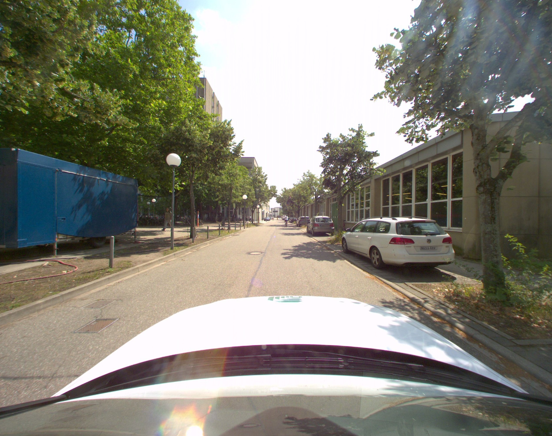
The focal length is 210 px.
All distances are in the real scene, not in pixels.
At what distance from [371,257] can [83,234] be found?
9.75 meters

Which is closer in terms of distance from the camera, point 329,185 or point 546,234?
point 546,234

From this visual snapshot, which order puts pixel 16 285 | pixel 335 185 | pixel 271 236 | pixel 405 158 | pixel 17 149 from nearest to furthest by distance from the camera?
pixel 16 285 → pixel 17 149 → pixel 405 158 → pixel 335 185 → pixel 271 236

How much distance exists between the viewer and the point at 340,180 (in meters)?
12.7

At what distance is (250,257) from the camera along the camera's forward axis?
7.92 metres

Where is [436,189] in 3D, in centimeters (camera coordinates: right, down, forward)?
(2312, -403, 2956)

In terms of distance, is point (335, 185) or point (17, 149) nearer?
point (17, 149)

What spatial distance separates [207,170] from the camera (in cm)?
1406

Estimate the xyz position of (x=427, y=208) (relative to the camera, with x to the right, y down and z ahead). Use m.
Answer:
(7.12, -0.42, 9.62)

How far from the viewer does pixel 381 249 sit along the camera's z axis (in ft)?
18.7

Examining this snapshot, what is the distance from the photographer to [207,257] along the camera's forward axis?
773cm

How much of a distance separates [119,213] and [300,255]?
7.85 m

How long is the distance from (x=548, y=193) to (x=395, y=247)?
20.9ft

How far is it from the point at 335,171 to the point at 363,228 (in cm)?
707

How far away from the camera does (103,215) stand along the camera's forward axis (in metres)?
8.48

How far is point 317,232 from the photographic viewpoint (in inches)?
675

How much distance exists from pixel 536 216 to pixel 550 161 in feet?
6.13

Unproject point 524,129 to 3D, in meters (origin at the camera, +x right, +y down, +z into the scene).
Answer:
(4.21, -1.47, 3.42)

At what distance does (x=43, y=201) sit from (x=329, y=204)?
27.4 meters

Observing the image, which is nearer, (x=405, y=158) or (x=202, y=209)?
(x=405, y=158)

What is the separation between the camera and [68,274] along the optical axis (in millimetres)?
5025

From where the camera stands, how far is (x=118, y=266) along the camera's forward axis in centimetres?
584

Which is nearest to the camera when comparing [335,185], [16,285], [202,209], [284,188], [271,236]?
[16,285]
